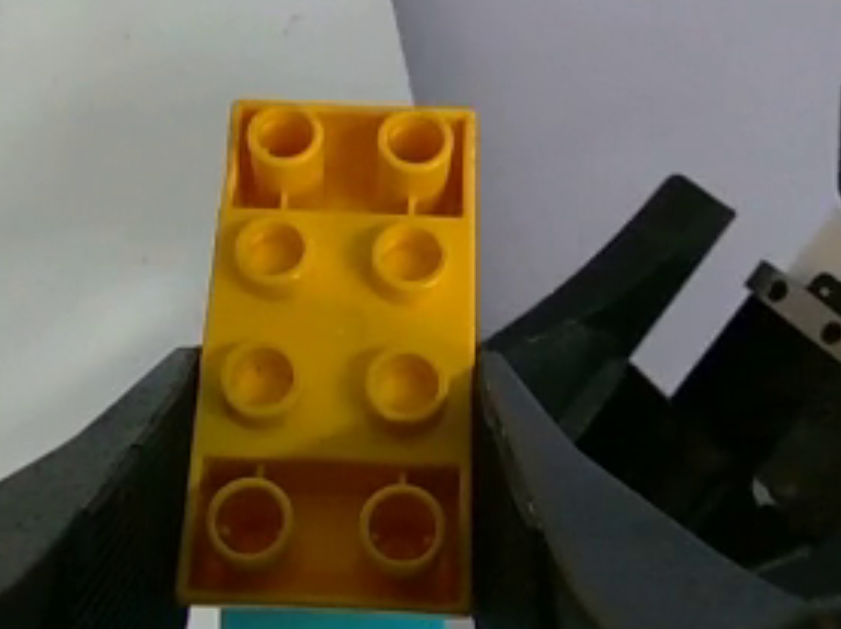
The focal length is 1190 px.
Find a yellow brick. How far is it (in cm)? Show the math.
Position in the image: (337, 358)
Edges: (324, 605), (347, 104)
Apparent span = √((347 - 324)² + (605 - 104)²) = 502 px
Real span ≈ 6.2 cm
Distance from the camera = focal length · real span / apparent span = 1190 · 6.2 / 502 = 14.7 cm
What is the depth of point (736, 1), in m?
0.692
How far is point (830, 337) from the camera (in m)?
0.296
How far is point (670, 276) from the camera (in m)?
0.310
